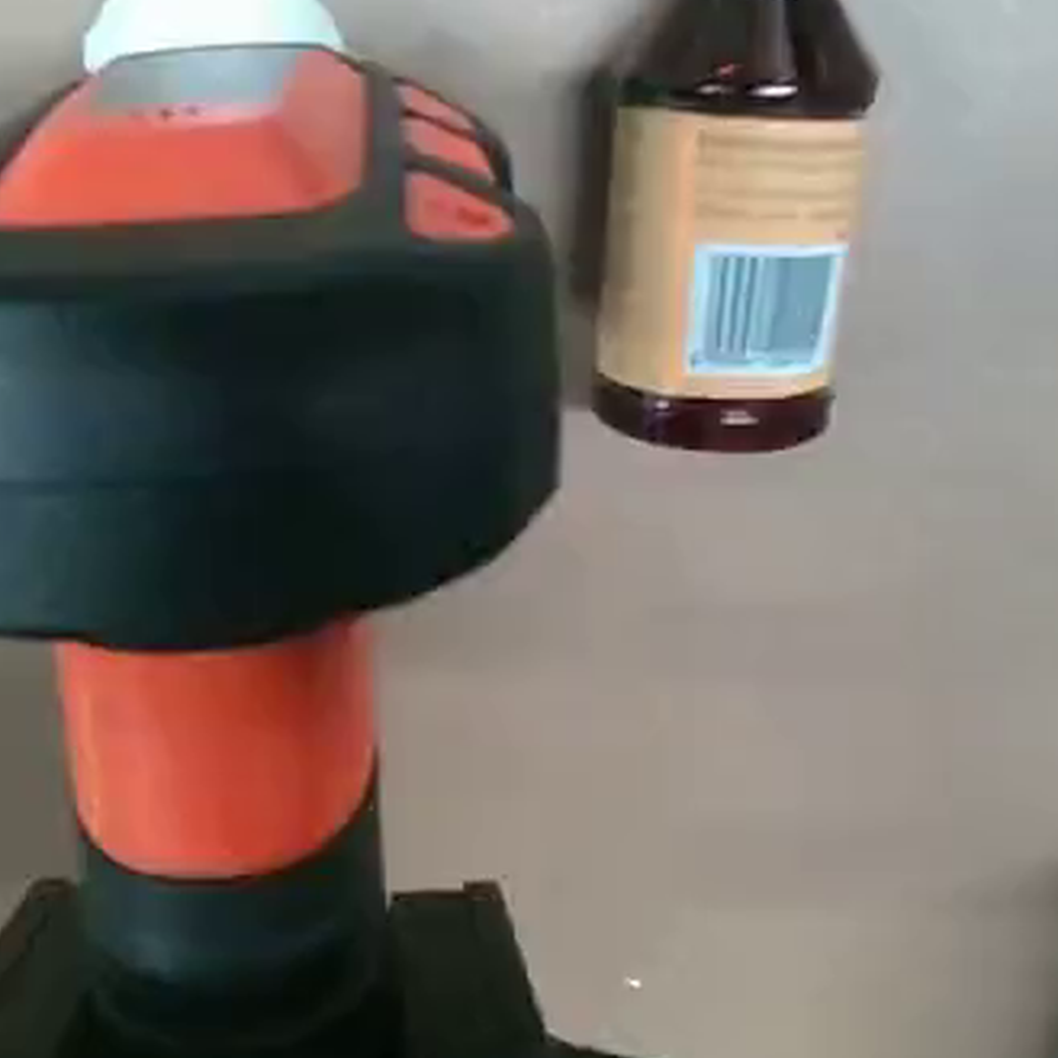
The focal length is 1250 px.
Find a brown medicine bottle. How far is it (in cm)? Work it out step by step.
Position in the image: (754, 82)
Endpoints: (620, 120), (858, 154)
Apparent size = sqrt((858 - 620)^2 + (154 - 120)^2) = 240 px
Physical size: about 3.9 cm
Distance = focal length * physical size / apparent size = 1250 * 3.9 / 240 = 20.3 cm
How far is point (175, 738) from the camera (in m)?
0.097
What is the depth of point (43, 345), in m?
0.075
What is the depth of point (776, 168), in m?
0.202
